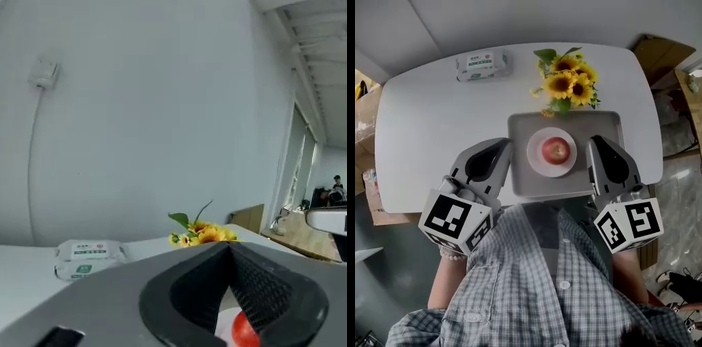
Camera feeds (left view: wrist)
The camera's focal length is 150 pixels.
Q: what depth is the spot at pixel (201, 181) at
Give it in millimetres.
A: 843 mm
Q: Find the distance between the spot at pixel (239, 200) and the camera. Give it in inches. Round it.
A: 43 in
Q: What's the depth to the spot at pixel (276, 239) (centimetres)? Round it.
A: 115 cm
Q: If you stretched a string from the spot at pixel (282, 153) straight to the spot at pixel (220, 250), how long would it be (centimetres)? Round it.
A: 182 cm
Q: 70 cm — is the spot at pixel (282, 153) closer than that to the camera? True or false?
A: False
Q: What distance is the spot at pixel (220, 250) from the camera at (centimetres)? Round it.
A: 9 cm
